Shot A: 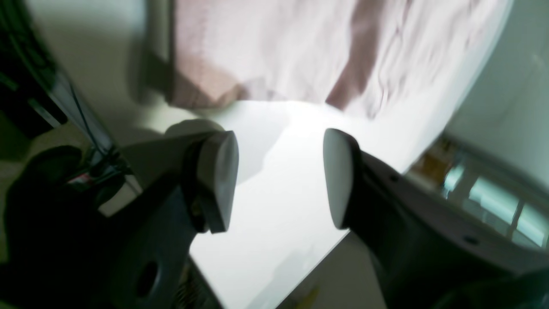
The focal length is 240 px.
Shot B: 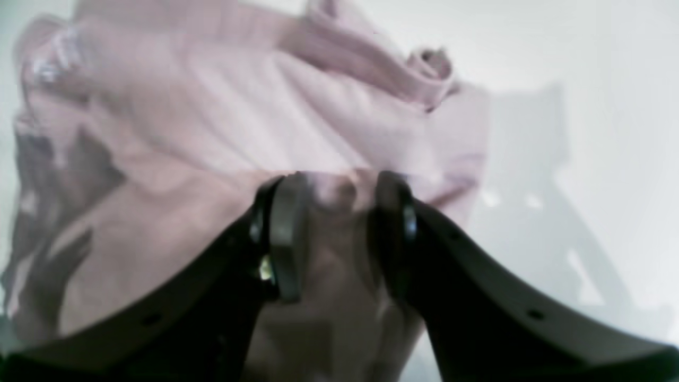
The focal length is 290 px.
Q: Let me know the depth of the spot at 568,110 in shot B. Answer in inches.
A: approx. 4.8 in
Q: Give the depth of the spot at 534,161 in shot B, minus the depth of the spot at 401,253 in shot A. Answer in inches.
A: 2.3 in
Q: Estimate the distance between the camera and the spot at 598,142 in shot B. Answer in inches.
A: approx. 4.6 in
